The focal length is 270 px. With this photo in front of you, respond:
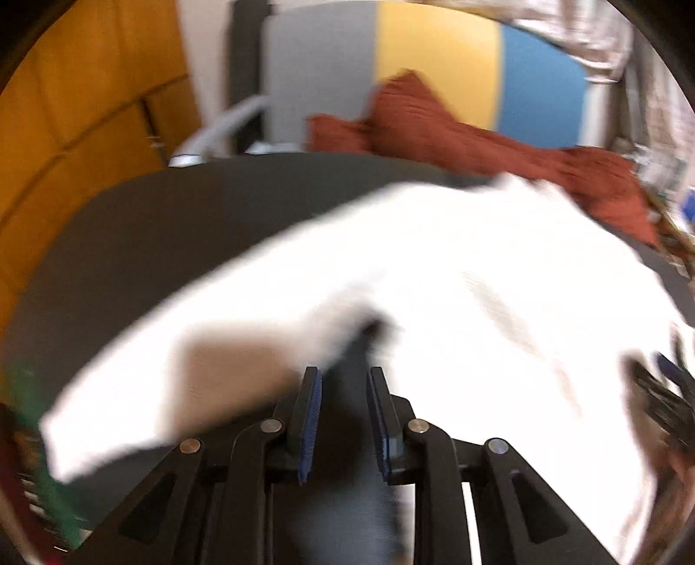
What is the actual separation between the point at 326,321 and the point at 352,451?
3.76 inches

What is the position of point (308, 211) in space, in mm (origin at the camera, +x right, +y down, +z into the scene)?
(-36, -101, 283)

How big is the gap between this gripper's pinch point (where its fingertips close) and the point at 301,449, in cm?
6.1

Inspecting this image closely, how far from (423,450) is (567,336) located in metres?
0.179

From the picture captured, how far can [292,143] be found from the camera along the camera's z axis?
81.3 centimetres

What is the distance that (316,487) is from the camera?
0.453ft

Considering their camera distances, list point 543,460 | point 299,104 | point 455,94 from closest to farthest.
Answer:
point 543,460
point 455,94
point 299,104

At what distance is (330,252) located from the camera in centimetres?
23.7

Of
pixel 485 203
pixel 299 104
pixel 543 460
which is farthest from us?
pixel 299 104

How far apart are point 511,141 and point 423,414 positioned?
701 mm

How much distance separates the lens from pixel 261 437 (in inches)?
2.84

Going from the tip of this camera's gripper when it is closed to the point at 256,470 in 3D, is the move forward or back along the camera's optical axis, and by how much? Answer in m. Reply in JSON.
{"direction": "back", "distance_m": 0.072}

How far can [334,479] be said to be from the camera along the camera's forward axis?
0.141m

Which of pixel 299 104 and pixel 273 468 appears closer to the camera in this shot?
pixel 273 468

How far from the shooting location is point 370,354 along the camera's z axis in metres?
0.184

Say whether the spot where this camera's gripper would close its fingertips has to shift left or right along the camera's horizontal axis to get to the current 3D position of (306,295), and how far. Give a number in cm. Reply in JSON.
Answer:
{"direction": "left", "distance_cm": 2.8}

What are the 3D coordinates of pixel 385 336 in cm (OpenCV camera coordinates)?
(3.1, 2.4, 18.9)

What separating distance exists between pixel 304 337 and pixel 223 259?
0.425 ft

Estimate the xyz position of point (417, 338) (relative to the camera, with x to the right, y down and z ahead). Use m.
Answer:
(0.054, 0.025, 0.184)

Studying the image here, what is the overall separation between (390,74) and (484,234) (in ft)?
2.343

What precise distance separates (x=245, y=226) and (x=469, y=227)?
0.236m

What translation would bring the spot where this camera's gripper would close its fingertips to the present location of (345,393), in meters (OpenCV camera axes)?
(0.003, 0.025, 0.041)

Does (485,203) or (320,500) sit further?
(485,203)

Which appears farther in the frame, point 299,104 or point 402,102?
point 299,104

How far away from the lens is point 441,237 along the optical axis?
0.729ft

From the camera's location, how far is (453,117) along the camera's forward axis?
47.3 centimetres

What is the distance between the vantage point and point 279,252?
0.807 feet
